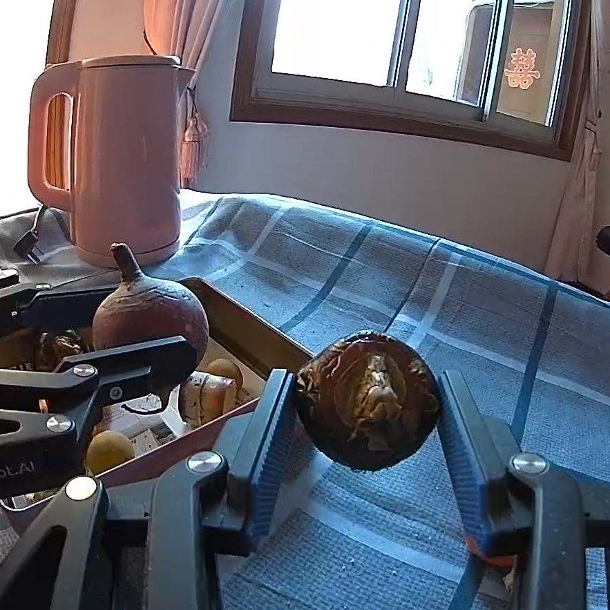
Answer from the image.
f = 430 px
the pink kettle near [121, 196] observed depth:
39.5cm.
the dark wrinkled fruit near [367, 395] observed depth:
10.4cm.
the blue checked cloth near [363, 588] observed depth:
15.8cm.
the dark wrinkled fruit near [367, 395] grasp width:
3.7cm.
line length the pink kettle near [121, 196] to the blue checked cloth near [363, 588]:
41.7cm.
